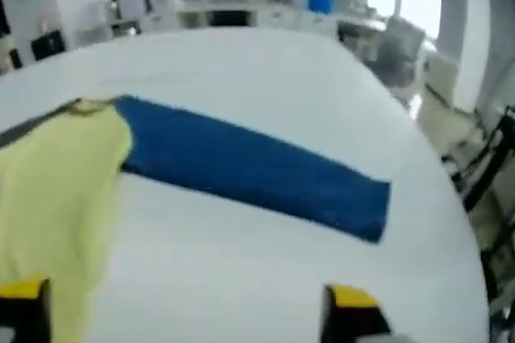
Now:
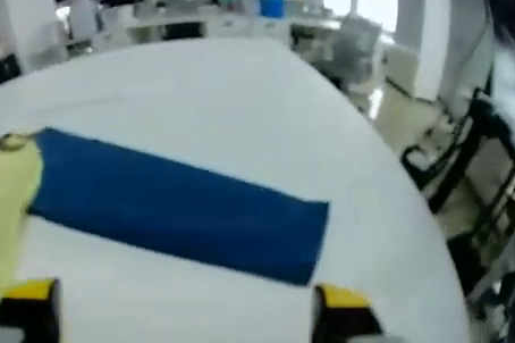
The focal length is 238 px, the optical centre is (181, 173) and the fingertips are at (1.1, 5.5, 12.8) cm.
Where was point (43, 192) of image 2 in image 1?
[137, 152]
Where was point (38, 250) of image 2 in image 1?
[133, 206]
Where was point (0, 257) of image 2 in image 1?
[94, 211]
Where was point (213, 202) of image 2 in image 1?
[297, 170]
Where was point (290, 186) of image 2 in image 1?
[357, 166]
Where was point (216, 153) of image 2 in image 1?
[287, 129]
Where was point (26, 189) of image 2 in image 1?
[119, 148]
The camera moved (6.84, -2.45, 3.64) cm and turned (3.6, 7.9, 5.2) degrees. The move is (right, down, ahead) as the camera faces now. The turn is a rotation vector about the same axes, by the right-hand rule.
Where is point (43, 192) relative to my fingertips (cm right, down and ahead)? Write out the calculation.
Match in image 1: (137, 152)
Lens distortion: too large to triangulate
Estimated depth: about 25.7 cm
Right of the camera: about -16.9 cm
Down from the camera: about 2.3 cm
From the fingertips = (right, down, depth) - fingertips = (-16.9, 2.3, 25.7) - (1.1, 5.5, 12.8) = (-18.0, -3.2, 12.9) cm
Between the fingers? no
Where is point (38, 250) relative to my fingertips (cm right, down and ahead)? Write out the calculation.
Match in image 1: (133, 206)
Lens distortion: too large to triangulate
Estimated depth: about 19.8 cm
Right of the camera: about -14.3 cm
Down from the camera: about 7.7 cm
From the fingertips = (right, down, depth) - fingertips = (-14.3, 7.7, 19.8) - (1.1, 5.5, 12.8) = (-15.4, 2.2, 7.0) cm
Between the fingers? no
